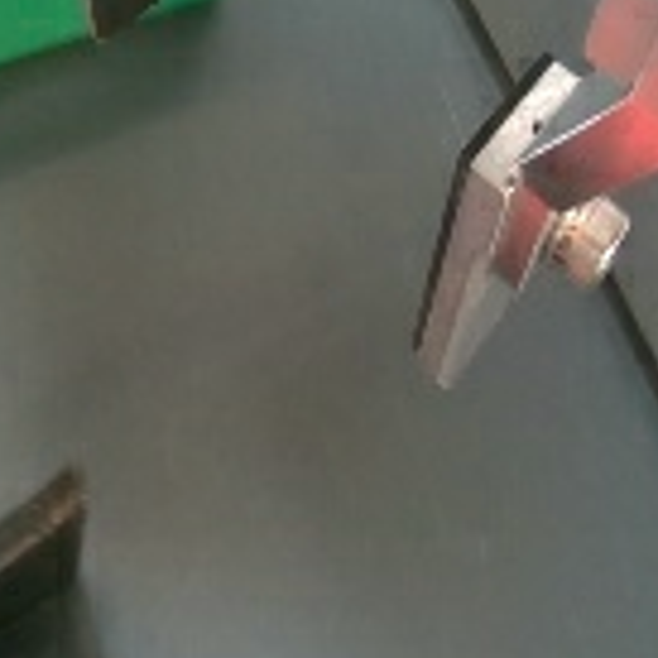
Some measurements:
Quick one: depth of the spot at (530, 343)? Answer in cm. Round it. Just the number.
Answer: 28
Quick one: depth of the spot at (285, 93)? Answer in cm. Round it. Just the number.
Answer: 28
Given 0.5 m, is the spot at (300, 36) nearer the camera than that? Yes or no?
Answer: Yes.
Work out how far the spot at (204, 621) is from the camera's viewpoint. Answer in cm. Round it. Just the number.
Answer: 21
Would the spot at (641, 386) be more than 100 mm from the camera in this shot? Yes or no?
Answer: Yes.
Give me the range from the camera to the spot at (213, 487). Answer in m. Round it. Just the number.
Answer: 0.22
